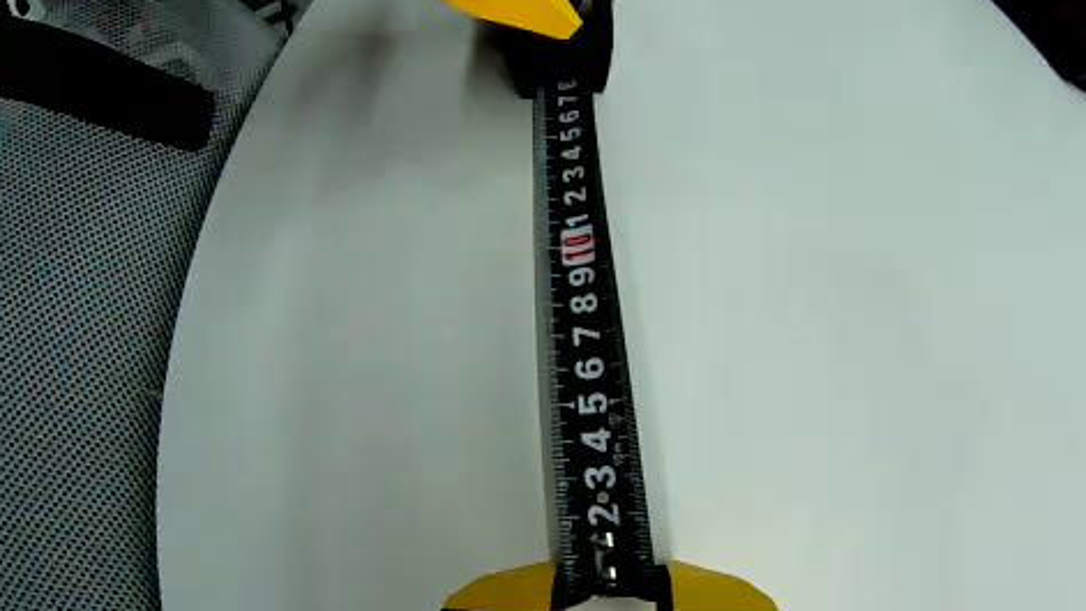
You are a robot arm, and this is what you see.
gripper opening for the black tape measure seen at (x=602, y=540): 2 cm
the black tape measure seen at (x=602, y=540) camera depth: 11 cm
